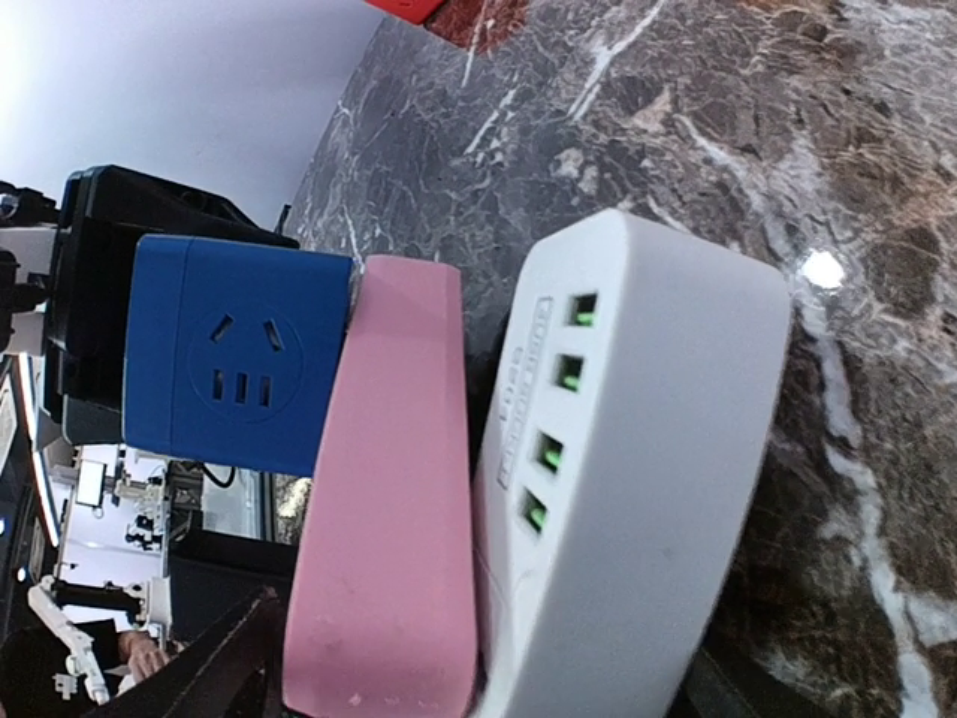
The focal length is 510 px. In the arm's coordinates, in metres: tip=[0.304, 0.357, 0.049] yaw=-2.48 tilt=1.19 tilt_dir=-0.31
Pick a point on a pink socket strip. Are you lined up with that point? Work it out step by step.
Pink socket strip: pixel (380, 628)
Going straight down, the gripper lands at: (584, 608)
Error right in the picture ≈ 0.014 m (measured in the arm's xy plane; from this camera angle, the point appears left of the landing spot)
Error up in the picture ≈ 0.000 m
Picture right, in the arm's axes = (cos(yaw), sin(yaw)) = (cos(-2.48), sin(-2.48)) = (-0.789, -0.614)
Picture up, in the arm's axes = (-sin(yaw), cos(yaw)) = (0.614, -0.789)
Move = error right × picture right + error up × picture up = 0.014 × (-0.789, -0.614) + 0.000 × (0.614, -0.789) = (-0.011, -0.009) m
New position = tip + move = (0.304, 0.357) + (-0.011, -0.009) = (0.293, 0.348) m
Distance to move = √((-0.011)² + (-0.009)²) = 0.014 m
Lined up (within 0.02 m)? 0.014 < 0.02, so yes
